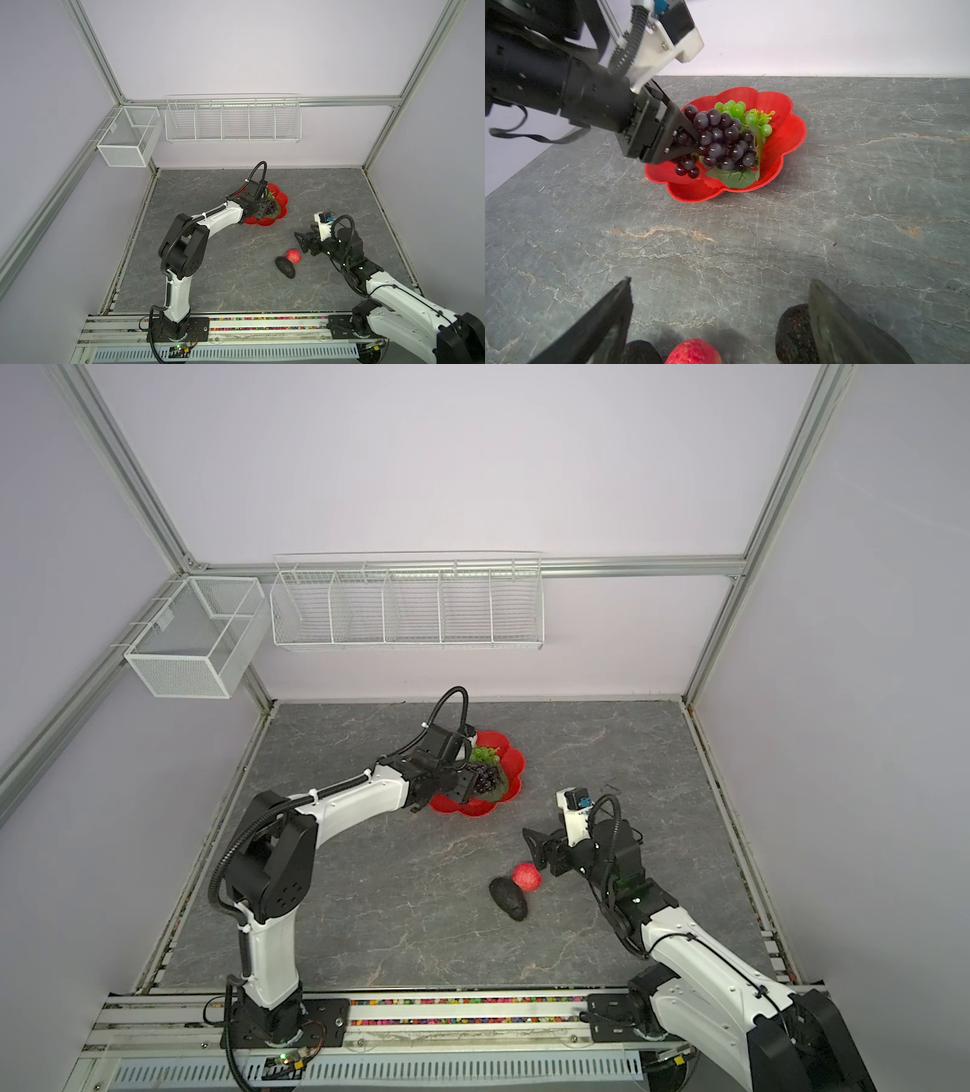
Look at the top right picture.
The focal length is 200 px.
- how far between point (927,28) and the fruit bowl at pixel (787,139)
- 29 cm.
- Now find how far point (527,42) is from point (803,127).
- 28 cm.
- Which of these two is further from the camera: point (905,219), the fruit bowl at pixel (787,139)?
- The fruit bowl at pixel (787,139).
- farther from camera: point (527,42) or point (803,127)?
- Point (803,127).
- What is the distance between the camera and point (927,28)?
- 34 cm.
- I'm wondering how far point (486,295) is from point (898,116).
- 68 cm.
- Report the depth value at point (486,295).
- 30 cm.
